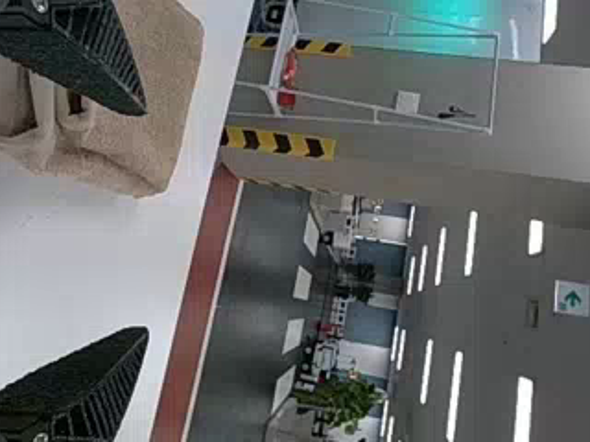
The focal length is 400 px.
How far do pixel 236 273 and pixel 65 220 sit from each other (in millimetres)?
3204

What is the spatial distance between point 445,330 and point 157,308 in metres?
7.671

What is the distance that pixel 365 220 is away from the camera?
13.044m

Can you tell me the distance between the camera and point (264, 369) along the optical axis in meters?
5.300

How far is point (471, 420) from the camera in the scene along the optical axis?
16.629 feet

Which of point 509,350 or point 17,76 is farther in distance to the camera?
point 509,350

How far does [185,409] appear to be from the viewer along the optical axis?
282.5 centimetres

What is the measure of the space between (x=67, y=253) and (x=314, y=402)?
29.208 ft

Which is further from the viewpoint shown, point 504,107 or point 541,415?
point 541,415

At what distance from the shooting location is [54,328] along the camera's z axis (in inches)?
14.14

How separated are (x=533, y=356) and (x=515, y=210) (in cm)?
181.6

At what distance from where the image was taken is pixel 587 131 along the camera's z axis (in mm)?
2071

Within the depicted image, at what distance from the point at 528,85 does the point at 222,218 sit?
2135mm

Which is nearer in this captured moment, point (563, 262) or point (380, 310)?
point (563, 262)

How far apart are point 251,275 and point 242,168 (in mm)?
1497

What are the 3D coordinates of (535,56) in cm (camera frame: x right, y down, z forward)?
(141.1, -96.8, 227.7)

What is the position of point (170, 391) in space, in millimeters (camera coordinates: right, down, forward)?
(-779, 1070, 2529)

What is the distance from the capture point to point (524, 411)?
3.611 m

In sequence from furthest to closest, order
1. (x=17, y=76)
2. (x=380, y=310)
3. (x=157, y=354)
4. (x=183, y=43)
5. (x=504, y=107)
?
(x=380, y=310) → (x=504, y=107) → (x=157, y=354) → (x=183, y=43) → (x=17, y=76)

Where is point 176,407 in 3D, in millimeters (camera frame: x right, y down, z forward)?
(-781, 1233, 2654)

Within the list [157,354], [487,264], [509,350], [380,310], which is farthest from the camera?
[380,310]

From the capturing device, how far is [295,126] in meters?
2.340

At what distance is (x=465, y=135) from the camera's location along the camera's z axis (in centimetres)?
217.1
